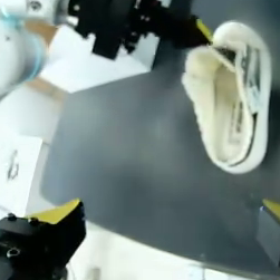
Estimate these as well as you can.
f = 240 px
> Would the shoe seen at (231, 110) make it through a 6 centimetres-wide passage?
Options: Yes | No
No
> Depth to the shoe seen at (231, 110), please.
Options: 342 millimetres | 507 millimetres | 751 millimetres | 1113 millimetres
342 millimetres
